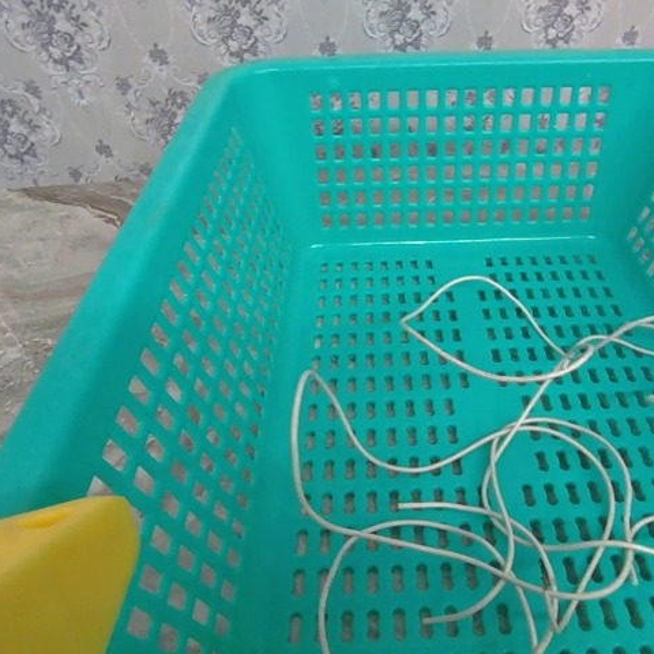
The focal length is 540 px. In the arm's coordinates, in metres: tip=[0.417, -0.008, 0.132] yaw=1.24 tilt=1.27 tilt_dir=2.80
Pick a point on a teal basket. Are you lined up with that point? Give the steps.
Teal basket: pixel (243, 314)
Going straight down, the gripper lands: below the image
Offset right in the image ≈ -0.065 m
Offset up in the image ≈ 0.129 m
Image right, in the arm's axes = (cos(yaw), sin(yaw)) = (cos(1.24), sin(1.24)) = (0.325, 0.946)
Image up, in the arm's axes = (-sin(yaw), cos(yaw)) = (-0.946, 0.325)
Move = offset right × image right + offset up × image up = -0.065 × (0.325, 0.946) + 0.129 × (-0.946, 0.325) = (-0.143, -0.020) m
Target = tip + move = (0.417, -0.008) + (-0.143, -0.020) = (0.274, -0.028) m
Distance to move = √((-0.143)² + (-0.020)²) = 0.144 m
Lined up (within 0.02 m)? 0.144 ≥ 0.02, so no
